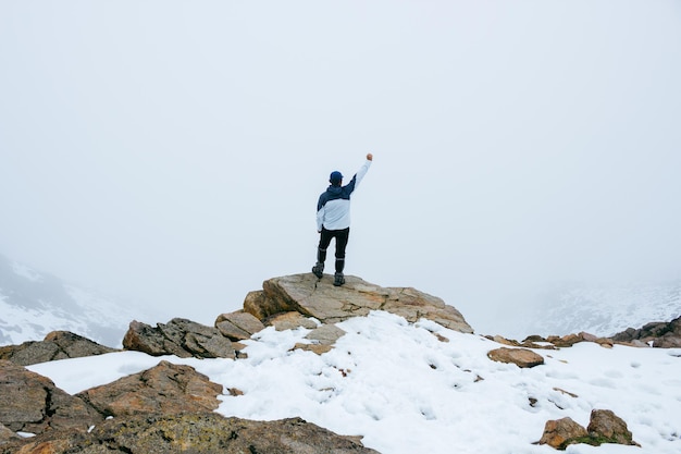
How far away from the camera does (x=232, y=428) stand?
549 centimetres

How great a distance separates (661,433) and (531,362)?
3.32m

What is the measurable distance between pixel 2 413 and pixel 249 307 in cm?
927

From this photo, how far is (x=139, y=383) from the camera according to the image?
320 inches

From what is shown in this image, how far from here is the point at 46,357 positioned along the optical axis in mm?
9133

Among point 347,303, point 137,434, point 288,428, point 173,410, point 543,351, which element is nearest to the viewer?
point 137,434

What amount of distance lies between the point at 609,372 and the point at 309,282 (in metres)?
10.0

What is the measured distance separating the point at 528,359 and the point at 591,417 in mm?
3331

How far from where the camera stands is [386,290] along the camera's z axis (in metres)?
17.1

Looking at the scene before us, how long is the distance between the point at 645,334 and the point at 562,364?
782 centimetres

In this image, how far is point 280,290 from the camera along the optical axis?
14.9 metres

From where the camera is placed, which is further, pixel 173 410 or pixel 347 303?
pixel 347 303

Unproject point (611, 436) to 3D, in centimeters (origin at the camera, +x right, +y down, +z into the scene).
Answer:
(453, 349, 682)

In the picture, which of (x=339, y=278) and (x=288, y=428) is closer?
(x=288, y=428)

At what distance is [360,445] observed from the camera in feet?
19.8

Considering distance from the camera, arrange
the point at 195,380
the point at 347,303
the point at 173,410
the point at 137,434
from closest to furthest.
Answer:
1. the point at 137,434
2. the point at 173,410
3. the point at 195,380
4. the point at 347,303

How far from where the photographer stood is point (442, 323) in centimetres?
1395

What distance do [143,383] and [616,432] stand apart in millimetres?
8723

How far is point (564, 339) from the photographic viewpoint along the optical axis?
45.7 ft

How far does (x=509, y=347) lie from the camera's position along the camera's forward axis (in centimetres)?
1159

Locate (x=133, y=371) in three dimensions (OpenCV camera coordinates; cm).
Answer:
(-445, 311, 878)

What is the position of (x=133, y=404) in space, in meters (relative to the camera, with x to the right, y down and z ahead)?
(-3.68, 3.15, 7.27)

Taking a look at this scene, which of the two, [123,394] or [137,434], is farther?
[123,394]
